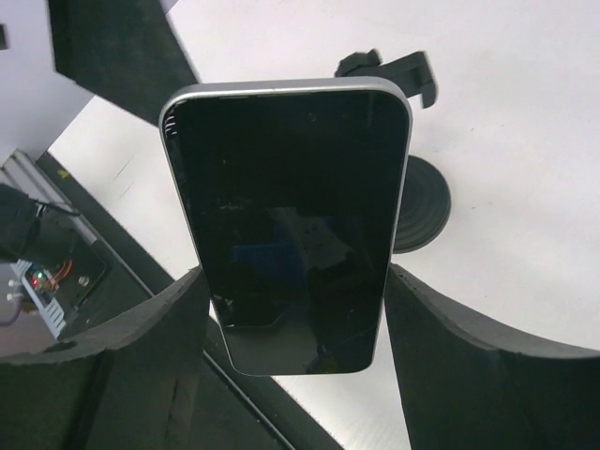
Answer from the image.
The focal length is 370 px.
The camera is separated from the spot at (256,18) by 603 millimeters.
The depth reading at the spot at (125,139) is 603 millimeters.
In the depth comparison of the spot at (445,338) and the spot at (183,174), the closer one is the spot at (445,338).
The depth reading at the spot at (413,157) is 395 millimeters.
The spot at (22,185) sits 649 millimeters from the camera.
